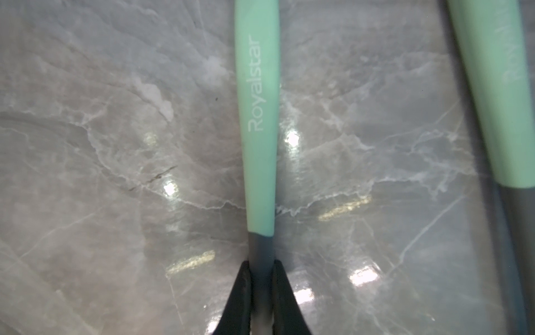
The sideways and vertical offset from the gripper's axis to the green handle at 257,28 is 0.2 cm left and 9.8 cm up.
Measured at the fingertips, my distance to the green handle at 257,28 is 10.0 cm.
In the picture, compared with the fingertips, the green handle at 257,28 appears higher.
